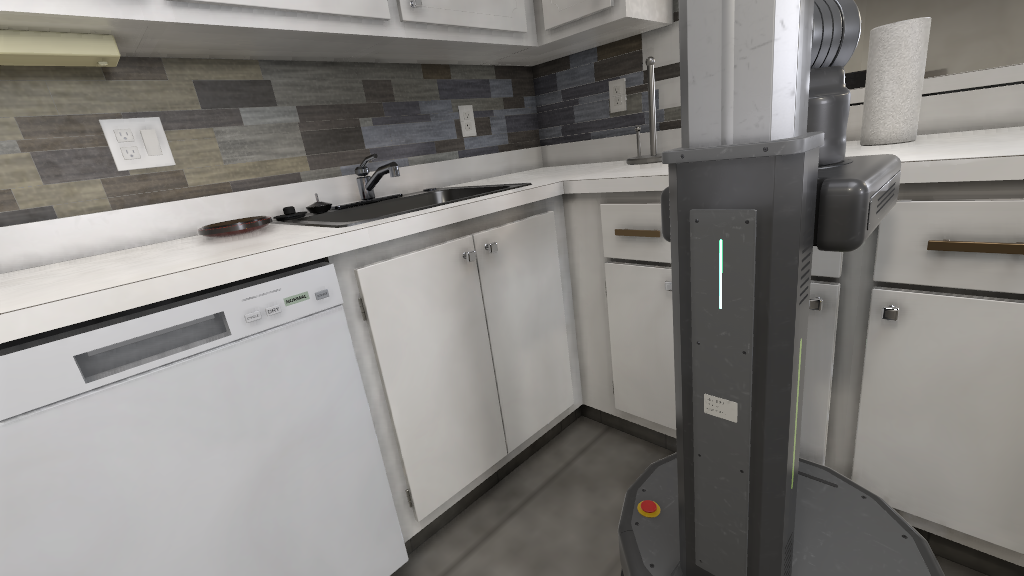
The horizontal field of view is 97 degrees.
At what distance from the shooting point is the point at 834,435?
1.068 meters

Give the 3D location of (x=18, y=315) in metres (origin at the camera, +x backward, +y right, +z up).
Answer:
(-0.608, -0.661, -0.037)

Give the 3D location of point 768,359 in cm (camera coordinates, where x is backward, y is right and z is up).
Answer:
(-57.6, 32.6, -9.1)

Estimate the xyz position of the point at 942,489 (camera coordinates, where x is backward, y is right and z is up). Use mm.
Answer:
(-934, 886, -415)

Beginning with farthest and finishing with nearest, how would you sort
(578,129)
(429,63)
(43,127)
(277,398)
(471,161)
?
(578,129)
(471,161)
(429,63)
(43,127)
(277,398)

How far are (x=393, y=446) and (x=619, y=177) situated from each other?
0.902 meters

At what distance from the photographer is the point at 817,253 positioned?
37.93 inches

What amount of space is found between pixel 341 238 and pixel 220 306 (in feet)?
0.797

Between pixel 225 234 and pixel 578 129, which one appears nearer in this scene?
pixel 225 234

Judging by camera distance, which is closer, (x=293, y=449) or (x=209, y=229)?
(x=293, y=449)

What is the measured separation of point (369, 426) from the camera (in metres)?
1.008

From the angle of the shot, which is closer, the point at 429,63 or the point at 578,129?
the point at 429,63

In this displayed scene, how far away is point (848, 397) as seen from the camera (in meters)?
1.023

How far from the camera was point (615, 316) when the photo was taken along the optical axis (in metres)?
1.395

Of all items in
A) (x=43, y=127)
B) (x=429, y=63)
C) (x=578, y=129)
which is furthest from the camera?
(x=578, y=129)

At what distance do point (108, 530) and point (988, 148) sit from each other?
1.627 meters

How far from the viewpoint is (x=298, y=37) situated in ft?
3.799

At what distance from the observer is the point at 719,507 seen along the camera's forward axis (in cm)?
69.3

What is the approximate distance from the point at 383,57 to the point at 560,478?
4.910 feet

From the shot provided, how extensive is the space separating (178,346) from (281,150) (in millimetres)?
821

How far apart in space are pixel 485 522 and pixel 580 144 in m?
1.531

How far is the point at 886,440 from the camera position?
3.210 ft

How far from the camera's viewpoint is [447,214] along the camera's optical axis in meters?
1.080
